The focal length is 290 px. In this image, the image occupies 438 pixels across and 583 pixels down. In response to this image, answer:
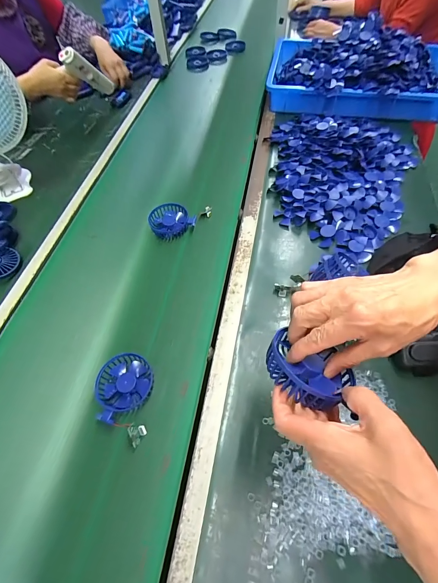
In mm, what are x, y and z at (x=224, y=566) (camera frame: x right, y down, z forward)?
(6, 327, 342)

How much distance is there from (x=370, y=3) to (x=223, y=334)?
167.1 cm

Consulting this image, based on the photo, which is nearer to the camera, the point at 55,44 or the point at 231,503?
the point at 231,503

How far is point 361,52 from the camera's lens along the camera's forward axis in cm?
79.4

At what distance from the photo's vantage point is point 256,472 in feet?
1.281

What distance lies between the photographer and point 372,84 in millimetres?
783

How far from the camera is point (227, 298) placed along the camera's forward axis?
548 millimetres

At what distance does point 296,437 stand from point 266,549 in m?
0.222

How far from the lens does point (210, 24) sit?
1.898m

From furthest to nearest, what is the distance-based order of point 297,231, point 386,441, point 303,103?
point 303,103, point 297,231, point 386,441

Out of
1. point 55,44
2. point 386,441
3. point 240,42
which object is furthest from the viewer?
point 240,42

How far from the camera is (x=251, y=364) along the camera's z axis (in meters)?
0.468

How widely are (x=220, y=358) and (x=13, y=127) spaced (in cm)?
73.9

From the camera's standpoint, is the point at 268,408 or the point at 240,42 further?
the point at 240,42

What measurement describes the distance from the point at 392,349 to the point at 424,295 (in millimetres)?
54

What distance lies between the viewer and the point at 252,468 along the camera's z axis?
0.394m

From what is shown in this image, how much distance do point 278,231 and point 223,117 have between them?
1.010m

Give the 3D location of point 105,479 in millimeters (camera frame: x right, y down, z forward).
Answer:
(-357, 591, 904)

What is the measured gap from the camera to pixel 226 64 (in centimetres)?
115.5

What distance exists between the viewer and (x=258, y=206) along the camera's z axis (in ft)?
2.225

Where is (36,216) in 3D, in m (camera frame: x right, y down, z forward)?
(-0.452, -0.185, 0.714)

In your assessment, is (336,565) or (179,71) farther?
(179,71)

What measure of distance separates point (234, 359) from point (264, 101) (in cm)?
79.7
